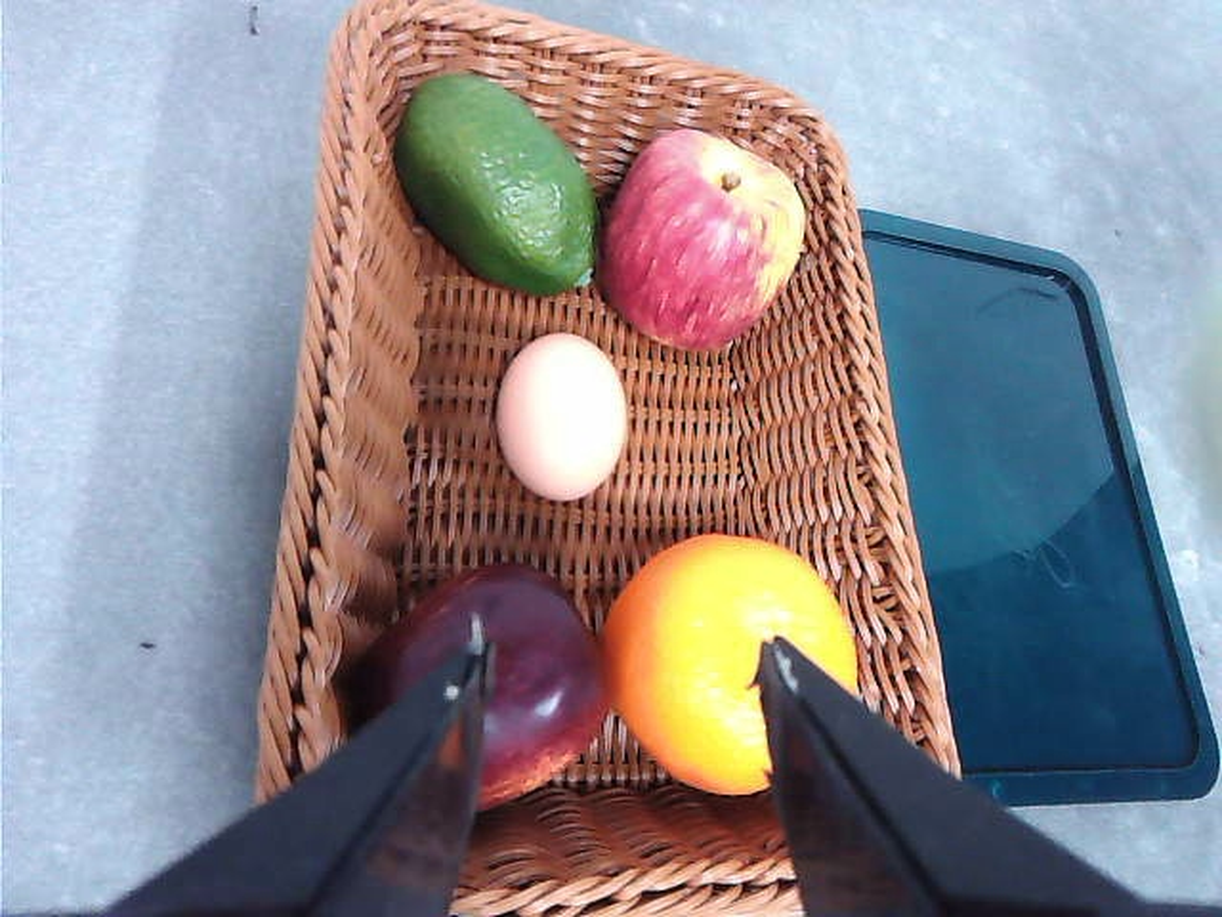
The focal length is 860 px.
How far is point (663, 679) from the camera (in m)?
0.245
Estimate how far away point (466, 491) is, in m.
0.299
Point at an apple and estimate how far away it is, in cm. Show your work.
Location: (707, 224)
Opposite edges: (649, 335), (747, 152)
Apparent size = √((747 - 649)² + (335 - 152)²) = 208 px
Actual size ≈ 7.5 cm
Distance = focal length · actual size / apparent size = 860 · 7.5 / 208 = 31.0 cm
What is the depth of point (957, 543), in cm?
37.6
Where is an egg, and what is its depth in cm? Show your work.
Location: (562, 405)
Opposite edges: (561, 333), (561, 499)
Apparent size = 499 - 333 = 166 px
Actual size ≈ 5.7 cm
Distance = focal length · actual size / apparent size = 860 · 5.7 / 166 = 29.5 cm
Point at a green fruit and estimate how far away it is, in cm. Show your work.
Location: (493, 182)
Opposite edges: (442, 242), (554, 135)
Apparent size = √((554 - 442)² + (242 - 135)²) = 155 px
Actual size ≈ 5.5 cm
Distance = focal length · actual size / apparent size = 860 · 5.5 / 155 = 30.5 cm
